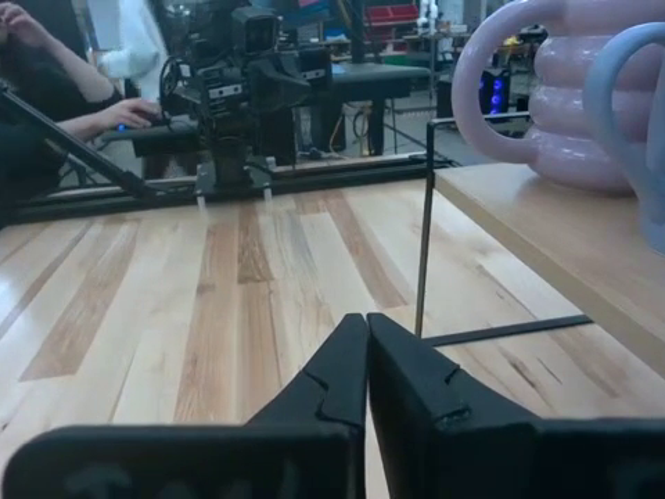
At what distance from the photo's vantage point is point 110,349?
1.279 ft

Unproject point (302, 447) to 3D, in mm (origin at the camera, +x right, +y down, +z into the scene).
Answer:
(-2, 16, 35)

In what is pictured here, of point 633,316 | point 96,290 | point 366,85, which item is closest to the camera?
point 633,316

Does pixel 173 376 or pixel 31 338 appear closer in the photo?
pixel 173 376

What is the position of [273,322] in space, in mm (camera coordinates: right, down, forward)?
(-55, 67, 415)

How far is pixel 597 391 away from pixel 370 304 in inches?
7.68

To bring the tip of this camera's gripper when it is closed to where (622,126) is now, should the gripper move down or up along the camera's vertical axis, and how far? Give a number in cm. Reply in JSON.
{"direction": "up", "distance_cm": 7.8}

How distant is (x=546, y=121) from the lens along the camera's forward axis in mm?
252

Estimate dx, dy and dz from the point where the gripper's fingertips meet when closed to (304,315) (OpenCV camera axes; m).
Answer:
(-0.034, 0.042, 0.313)

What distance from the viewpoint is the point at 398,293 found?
1.475 feet

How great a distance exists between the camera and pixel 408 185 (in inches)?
29.91

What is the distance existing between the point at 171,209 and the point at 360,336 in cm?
67.9

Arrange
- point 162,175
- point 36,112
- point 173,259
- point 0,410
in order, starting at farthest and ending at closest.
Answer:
point 162,175, point 36,112, point 173,259, point 0,410

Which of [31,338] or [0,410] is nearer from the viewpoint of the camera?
[0,410]

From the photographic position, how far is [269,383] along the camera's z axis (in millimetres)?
342

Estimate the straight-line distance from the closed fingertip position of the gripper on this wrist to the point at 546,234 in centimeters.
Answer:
13.7

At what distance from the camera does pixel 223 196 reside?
0.727 metres

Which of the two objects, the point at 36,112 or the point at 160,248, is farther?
the point at 36,112

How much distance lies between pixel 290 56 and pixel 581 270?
0.471 meters

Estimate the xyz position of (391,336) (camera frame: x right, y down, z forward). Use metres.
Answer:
(0.012, 0.017, 0.090)

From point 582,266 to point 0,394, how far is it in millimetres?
409

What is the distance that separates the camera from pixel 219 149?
70.4 cm

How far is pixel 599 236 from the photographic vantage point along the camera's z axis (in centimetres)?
20.3

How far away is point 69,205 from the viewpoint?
2.354 feet

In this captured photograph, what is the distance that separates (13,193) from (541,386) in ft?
2.540

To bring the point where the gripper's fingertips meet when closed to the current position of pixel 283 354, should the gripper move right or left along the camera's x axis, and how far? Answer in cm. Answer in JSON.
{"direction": "left", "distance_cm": 4.9}

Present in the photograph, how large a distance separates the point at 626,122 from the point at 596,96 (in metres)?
0.075
